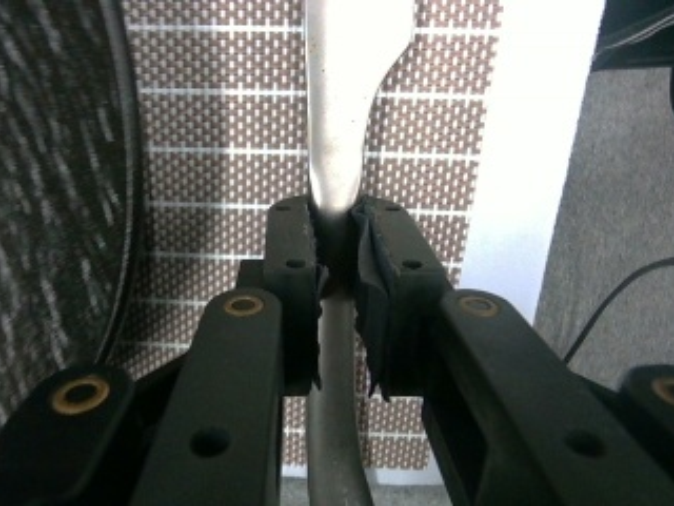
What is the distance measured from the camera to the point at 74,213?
0.303 ft

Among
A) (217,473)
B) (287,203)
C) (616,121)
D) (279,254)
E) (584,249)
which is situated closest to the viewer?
(217,473)

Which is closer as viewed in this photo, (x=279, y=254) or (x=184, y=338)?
(x=279, y=254)

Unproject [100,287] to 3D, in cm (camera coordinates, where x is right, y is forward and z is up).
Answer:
(-5.2, 9.6, -0.8)

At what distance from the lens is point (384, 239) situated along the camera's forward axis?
8.6cm

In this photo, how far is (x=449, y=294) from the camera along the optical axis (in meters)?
0.08

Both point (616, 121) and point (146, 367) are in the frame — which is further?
point (616, 121)

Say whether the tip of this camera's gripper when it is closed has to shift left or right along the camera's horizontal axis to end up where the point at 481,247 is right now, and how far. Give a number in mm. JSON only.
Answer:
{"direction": "right", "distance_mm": 34}

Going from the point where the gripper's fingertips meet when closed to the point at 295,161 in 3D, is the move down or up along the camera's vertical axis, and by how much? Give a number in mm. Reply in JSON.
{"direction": "up", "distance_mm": 23}

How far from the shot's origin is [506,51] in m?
0.10

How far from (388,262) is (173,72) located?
0.06 meters

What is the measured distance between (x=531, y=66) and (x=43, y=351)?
0.419 feet

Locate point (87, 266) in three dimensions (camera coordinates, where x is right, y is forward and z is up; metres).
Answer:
(-0.054, 0.095, -0.003)

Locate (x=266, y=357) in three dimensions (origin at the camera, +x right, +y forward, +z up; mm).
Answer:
(-10, 63, -14)

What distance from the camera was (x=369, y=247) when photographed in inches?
3.56

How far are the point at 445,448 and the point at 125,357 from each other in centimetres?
8.9

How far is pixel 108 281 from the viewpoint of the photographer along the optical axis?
0.10 metres

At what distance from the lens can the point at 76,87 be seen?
83mm

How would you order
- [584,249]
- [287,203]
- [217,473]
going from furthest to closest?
[584,249]
[287,203]
[217,473]

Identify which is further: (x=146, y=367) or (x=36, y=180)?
(x=146, y=367)

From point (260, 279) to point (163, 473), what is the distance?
4.4 cm

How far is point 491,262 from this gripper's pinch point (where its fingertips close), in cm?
3.7

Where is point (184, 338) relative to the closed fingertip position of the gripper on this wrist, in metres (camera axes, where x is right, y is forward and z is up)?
(-0.042, 0.008, -0.021)

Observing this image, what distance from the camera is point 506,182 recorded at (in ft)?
0.36

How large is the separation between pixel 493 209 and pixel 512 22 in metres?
0.04

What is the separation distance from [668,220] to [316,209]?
769 millimetres

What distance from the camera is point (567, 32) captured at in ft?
0.32
